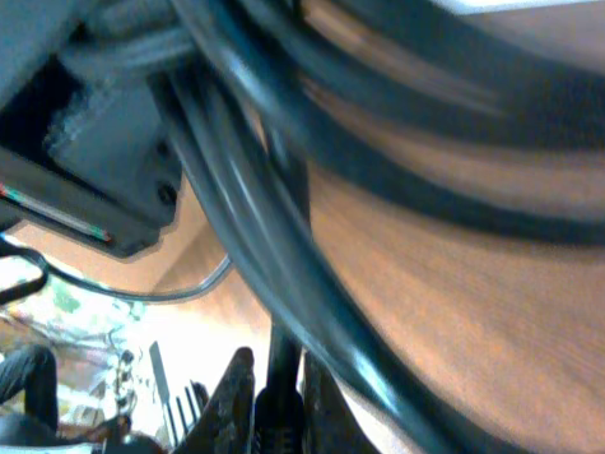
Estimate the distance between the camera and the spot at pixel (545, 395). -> 0.331 m.
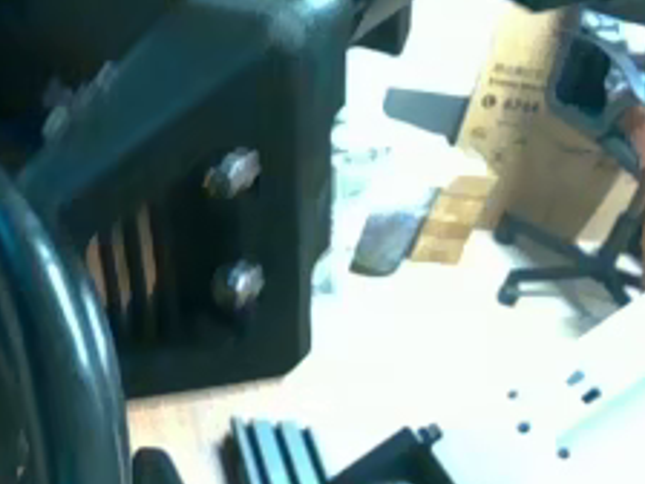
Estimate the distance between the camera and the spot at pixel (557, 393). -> 0.434 m.
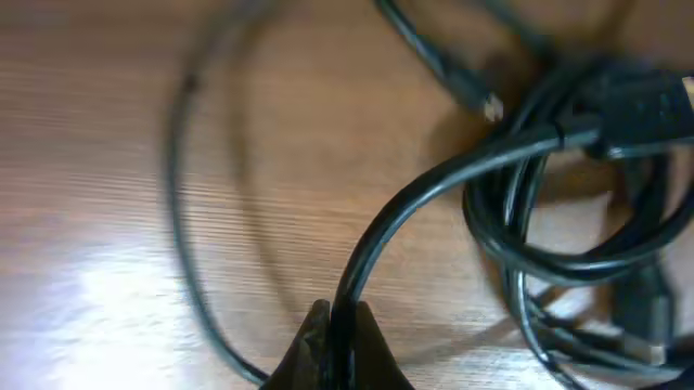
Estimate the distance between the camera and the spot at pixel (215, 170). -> 0.152 m.
